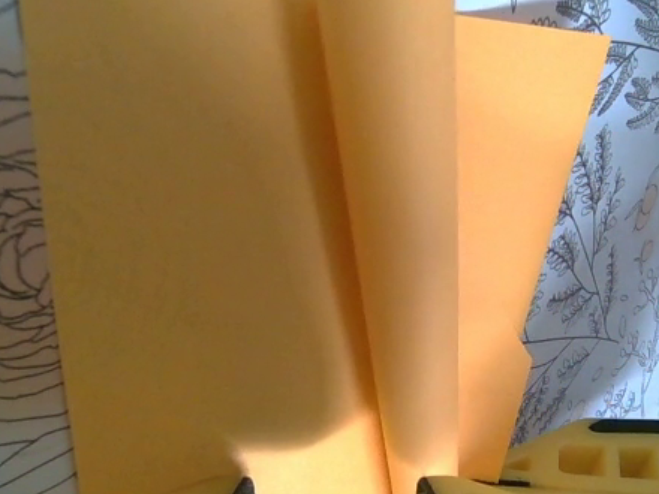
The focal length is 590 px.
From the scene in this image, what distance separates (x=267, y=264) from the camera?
0.079m

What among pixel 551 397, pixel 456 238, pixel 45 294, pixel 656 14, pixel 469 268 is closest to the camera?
pixel 45 294

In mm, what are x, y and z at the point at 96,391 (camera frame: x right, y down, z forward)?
(-28, 17, 69)

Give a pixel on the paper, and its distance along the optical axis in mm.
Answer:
[199,228], 71 mm

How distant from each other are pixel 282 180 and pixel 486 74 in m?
0.043

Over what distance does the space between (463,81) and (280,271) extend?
0.141 feet

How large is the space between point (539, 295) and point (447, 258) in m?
0.064

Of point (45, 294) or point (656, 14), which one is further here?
point (656, 14)

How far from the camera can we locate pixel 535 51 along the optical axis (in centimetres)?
10.5

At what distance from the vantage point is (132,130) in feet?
0.207

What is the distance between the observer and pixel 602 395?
0.645 feet

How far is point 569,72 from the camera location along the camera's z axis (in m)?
0.114

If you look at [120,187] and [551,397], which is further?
[551,397]

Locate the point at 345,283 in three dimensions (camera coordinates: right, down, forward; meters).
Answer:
(0.002, 0.006, 0.090)

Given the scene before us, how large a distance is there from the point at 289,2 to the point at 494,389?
0.092m

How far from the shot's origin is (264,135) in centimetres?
7.3

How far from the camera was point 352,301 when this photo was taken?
0.301 ft

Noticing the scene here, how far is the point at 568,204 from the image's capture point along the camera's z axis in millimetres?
135
